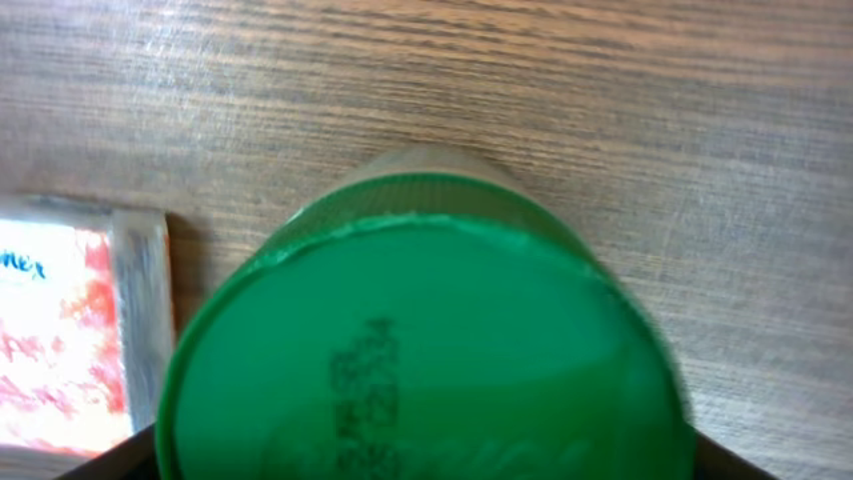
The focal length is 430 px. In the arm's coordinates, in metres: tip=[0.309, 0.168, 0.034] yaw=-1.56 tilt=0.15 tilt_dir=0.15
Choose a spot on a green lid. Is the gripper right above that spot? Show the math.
Green lid: at (421, 346)
Going straight down, the gripper lands at: (425, 307)
Gap right in the picture ≈ 0.001 m
Gap up in the picture ≈ 0.031 m, ignoring height (the point only appears below the landing spot because of the viewpoint)
Picture right, in the arm's axes = (cos(yaw), sin(yaw)) = (cos(-1.56), sin(-1.56)) = (0.011, -1.000)
Picture up, in the arm's axes = (-sin(yaw), cos(yaw)) = (1.000, 0.011)
Move = gap right * picture right + gap up * picture up = 0.001 * (0.011, -1.000) + 0.031 * (1.000, 0.011) = (0.031, -0.001) m
Target = tip + move = (0.309, 0.168) + (0.031, -0.001) = (0.340, 0.167) m
Distance to move = sqrt(0.031^2 + (-0.001)^2) = 0.031 m
Lined up (within 0.02 m)? 0.031 >= 0.02, so no
